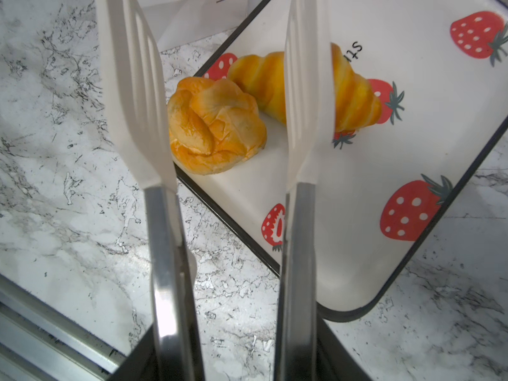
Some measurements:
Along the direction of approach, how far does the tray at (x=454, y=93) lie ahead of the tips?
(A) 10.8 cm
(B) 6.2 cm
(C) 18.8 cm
C
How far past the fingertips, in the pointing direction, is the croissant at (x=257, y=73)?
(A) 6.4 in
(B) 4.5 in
A
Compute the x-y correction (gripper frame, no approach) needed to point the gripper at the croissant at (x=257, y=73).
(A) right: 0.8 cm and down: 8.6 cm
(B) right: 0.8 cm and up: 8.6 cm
B
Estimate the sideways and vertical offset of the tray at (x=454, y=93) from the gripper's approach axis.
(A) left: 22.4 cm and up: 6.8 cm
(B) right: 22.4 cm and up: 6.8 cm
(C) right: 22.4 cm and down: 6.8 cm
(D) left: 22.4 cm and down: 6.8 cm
B
